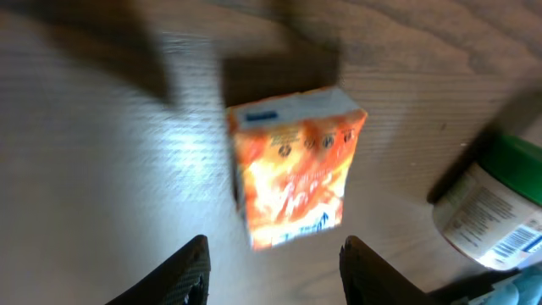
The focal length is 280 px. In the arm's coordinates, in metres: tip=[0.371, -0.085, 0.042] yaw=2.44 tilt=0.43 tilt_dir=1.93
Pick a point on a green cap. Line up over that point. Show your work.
Green cap: pixel (511, 160)
Spot straight below the gripper: (250, 204)
Gap right in the image ≈ 0.180 m
Gap up in the image ≈ -0.029 m (as if seen from straight overhead; perspective puts the point's pixel above the landing spot)
Image right, in the arm's axes = (cos(yaw), sin(yaw)) = (cos(2.44), sin(2.44)) = (-0.764, 0.645)
Image up, in the arm's axes = (-sin(yaw), cos(yaw)) = (-0.645, -0.764)
Move = gap right × image right + gap up × image up = 0.180 × (-0.764, 0.645) + (-0.029) × (-0.645, -0.764) = (-0.119, 0.138) m
Goal = tip + move = (0.371, -0.085) + (-0.119, 0.138) = (0.252, 0.053) m
Distance to move = √((-0.119)² + 0.138²) = 0.182 m
Lined up already (within 0.02 m)? 0.182 ≥ 0.02, so no
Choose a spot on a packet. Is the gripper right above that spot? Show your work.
Packet: pixel (294, 131)
Spot straight below the gripper: (250, 204)
Gap right in the image ≈ 0.017 m
Gap up in the image ≈ 0.030 m
Image right, in the arm's axes = (cos(yaw), sin(yaw)) = (cos(2.44), sin(2.44)) = (-0.764, 0.645)
Image up, in the arm's axes = (-sin(yaw), cos(yaw)) = (-0.645, -0.764)
Move = gap right × image right + gap up × image up = 0.017 × (-0.764, 0.645) + 0.030 × (-0.645, -0.764) = (-0.032, -0.012) m
Goal = tip + move = (0.371, -0.085) + (-0.032, -0.012) = (0.339, -0.097) m
Distance to move = √((-0.032)² + (-0.012)²) = 0.034 m
Lined up (within 0.02 m)? 0.034 ≥ 0.02, so no
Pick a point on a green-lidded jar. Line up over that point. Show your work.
Green-lidded jar: pixel (488, 210)
Spot straight below the gripper: (250, 204)
Gap right in the image ≈ 0.165 m
Gap up in the image ≈ -0.060 m
Image right, in the arm's axes = (cos(yaw), sin(yaw)) = (cos(2.44), sin(2.44)) = (-0.764, 0.645)
Image up, in the arm's axes = (-sin(yaw), cos(yaw)) = (-0.645, -0.764)
Move = gap right × image right + gap up × image up = 0.165 × (-0.764, 0.645) + (-0.060) × (-0.645, -0.764) = (-0.087, 0.152) m
Goal = tip + move = (0.371, -0.085) + (-0.087, 0.152) = (0.284, 0.067) m
Distance to move = √((-0.087)² + 0.152²) = 0.175 m
Lined up already (within 0.02 m)? 0.175 ≥ 0.02, so no
